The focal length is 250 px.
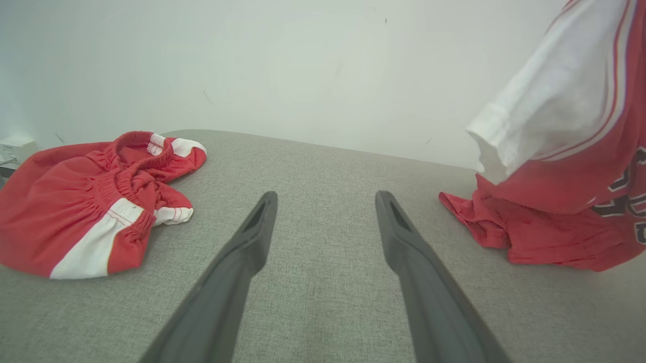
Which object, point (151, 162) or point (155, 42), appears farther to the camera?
point (155, 42)

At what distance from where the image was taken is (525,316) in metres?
0.209

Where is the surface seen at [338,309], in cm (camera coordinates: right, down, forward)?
(1.2, 9.5, 19.4)

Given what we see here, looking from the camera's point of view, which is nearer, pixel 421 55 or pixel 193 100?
pixel 421 55

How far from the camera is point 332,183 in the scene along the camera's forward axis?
1.112 feet

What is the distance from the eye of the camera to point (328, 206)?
0.962ft

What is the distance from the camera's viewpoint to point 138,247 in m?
0.195

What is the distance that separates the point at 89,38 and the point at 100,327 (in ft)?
2.440

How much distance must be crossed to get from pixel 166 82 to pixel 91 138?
32.3 centimetres

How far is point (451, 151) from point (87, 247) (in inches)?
29.08

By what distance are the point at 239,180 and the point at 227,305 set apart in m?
0.274

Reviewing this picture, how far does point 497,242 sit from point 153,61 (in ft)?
2.584

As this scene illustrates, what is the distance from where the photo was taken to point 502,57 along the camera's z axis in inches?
21.42

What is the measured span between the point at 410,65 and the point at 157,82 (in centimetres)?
63.0

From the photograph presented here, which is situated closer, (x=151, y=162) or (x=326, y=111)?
(x=151, y=162)

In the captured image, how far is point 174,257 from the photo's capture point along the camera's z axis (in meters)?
0.211

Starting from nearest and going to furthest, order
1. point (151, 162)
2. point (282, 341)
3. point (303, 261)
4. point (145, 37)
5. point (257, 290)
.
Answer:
1. point (282, 341)
2. point (257, 290)
3. point (303, 261)
4. point (151, 162)
5. point (145, 37)

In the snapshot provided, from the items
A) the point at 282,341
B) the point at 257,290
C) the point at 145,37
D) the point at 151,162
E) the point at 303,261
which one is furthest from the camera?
the point at 145,37

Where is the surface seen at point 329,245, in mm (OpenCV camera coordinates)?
(6, 54, 242)

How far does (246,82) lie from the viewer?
59.6cm

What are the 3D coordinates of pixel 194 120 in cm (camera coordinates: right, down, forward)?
(-35.3, -19.5, 64.7)

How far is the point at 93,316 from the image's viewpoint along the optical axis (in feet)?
0.538

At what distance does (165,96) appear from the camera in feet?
2.027
